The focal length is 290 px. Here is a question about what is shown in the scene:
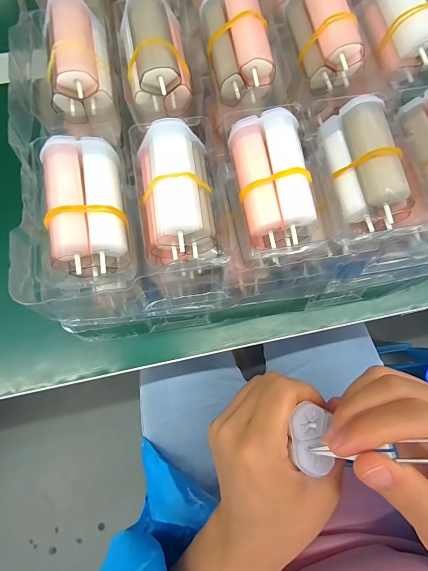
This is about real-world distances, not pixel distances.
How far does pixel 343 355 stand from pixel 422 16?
0.319 meters

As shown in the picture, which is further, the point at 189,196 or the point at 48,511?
the point at 48,511

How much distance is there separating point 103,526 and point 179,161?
3.144 feet

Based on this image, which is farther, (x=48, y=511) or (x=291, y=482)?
(x=48, y=511)

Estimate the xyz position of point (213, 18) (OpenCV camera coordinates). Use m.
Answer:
(0.000, -0.167, 0.182)

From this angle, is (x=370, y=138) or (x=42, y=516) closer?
(x=370, y=138)

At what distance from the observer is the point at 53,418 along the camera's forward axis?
0.824 metres

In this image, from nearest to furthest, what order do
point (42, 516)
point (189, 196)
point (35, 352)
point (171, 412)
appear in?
point (189, 196), point (35, 352), point (171, 412), point (42, 516)

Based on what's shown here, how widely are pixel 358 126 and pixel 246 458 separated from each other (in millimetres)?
191

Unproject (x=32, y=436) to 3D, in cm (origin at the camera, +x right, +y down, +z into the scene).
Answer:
(-49.6, 41.3, 79.4)

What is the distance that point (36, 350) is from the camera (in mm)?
223

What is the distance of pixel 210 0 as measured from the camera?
18.0 cm

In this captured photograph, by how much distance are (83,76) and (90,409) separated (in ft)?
2.947

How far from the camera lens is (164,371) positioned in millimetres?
381

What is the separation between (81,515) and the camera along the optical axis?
2.520ft

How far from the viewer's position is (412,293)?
0.241 m

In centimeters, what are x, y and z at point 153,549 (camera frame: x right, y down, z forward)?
(-4.2, 18.3, 20.2)

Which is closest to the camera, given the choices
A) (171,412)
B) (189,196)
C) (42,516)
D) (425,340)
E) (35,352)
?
(189,196)

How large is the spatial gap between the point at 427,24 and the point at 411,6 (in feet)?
0.048

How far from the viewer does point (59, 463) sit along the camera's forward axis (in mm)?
800

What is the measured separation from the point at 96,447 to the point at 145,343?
797 millimetres

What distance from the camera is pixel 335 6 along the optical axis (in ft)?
0.564

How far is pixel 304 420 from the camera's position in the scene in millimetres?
166
